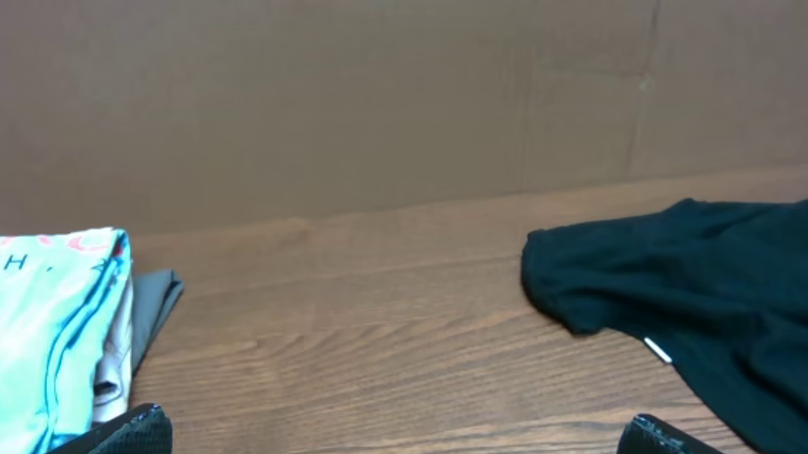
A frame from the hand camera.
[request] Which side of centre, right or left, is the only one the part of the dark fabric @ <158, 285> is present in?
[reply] left
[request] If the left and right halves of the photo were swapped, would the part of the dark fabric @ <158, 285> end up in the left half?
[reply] no
